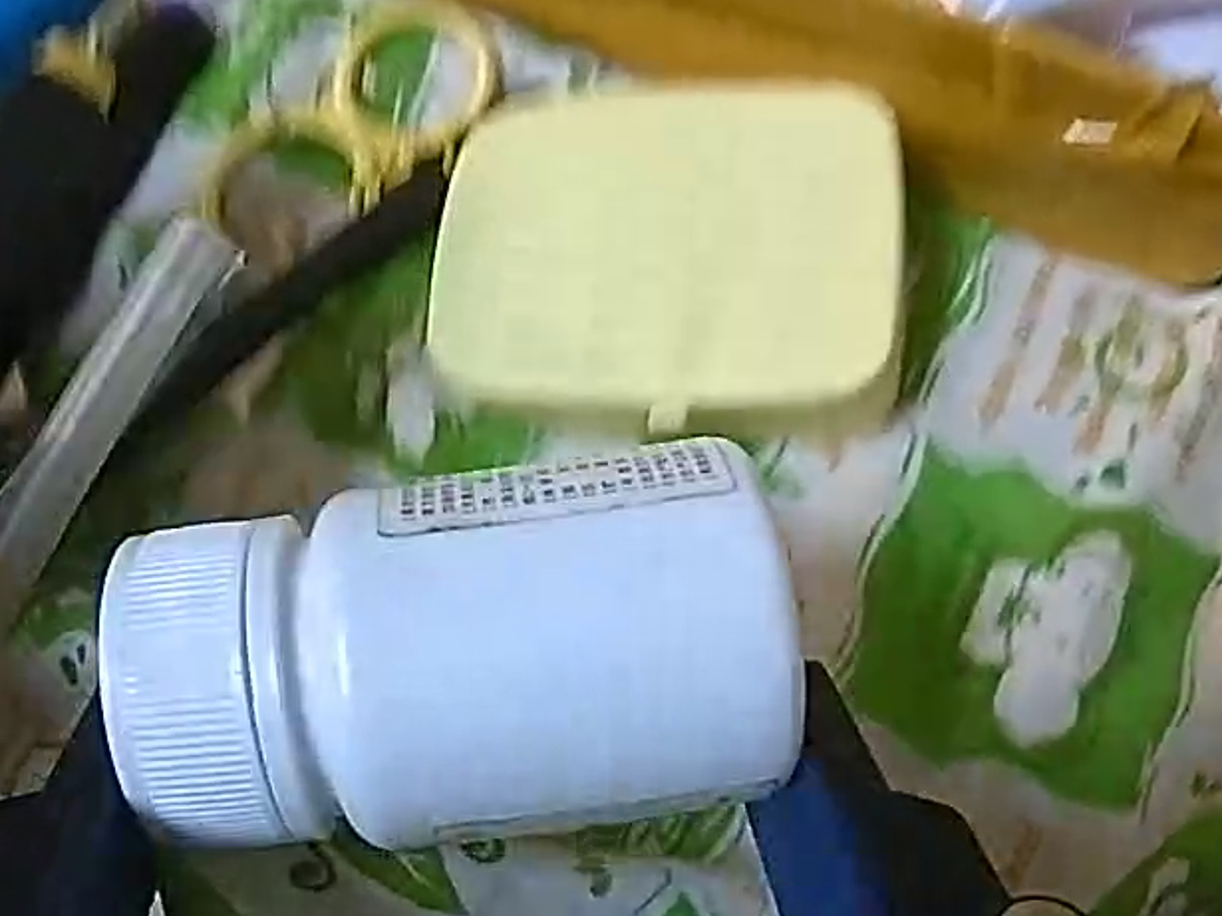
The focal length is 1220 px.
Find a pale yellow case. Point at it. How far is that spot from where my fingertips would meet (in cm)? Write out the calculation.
Where the fingertips would meet: pixel (460, 724), depth ~ 12.9 cm
Pale yellow case: pixel (690, 257), depth ~ 14.9 cm
Ahead = object depth - fingertip depth = 14.9 - 12.9 = 2.0 cm
Right of the fingertips ~ 2.9 cm
Down from the fingertips ~ -5.3 cm
Straight-line distance = sqrt(ahead**2 + right**2 + down**2) = sqrt(2.0**2 + 2.9**2 + (-5.3)**2) = 6.4 cm
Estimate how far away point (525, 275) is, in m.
0.16
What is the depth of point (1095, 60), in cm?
12.5
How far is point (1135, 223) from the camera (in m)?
0.14
